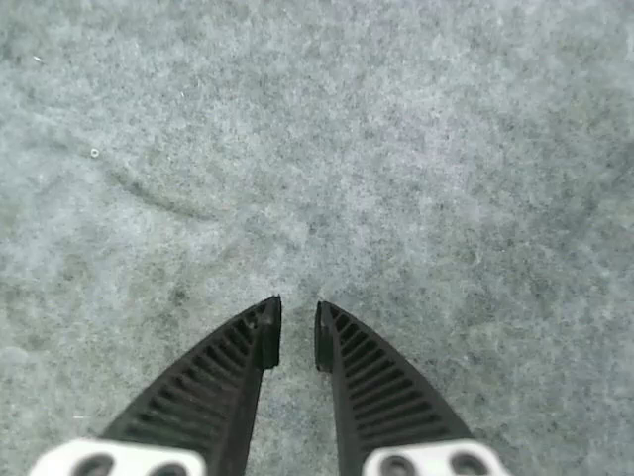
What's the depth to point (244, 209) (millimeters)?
Maybe 153 mm.

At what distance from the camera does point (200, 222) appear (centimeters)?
Around 15 cm.

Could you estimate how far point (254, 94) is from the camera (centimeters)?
I'd estimate 16 cm.

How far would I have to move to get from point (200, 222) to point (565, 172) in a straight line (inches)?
It comes to 5 in.

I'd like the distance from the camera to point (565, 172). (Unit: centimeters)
I'd say 16 cm.

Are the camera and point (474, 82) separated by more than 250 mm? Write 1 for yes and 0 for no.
0

